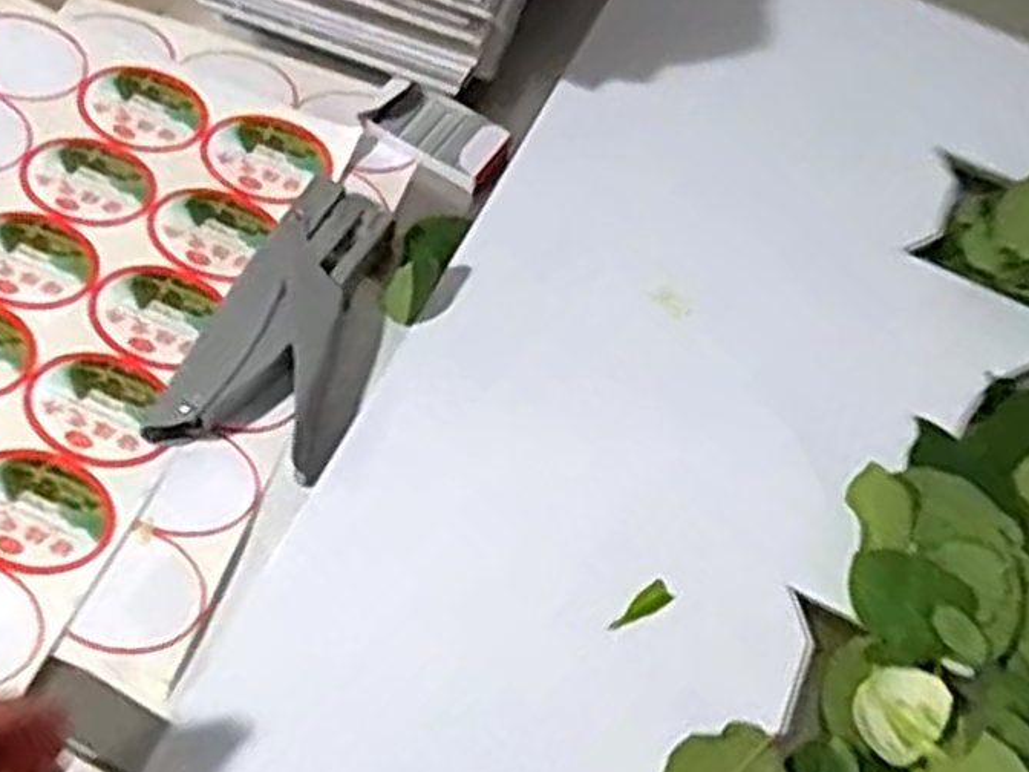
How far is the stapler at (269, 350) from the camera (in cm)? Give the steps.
Opposite edges: (327, 179), (168, 444)
True span ≈ 14.5 cm
Span in the image = √((327 - 168)² + (444 - 179)²) = 309 px
Focal length ≈ 1160 px
Distance = focal length × true span / span in the image = 1160 × 14.5 / 309 = 54.4 cm
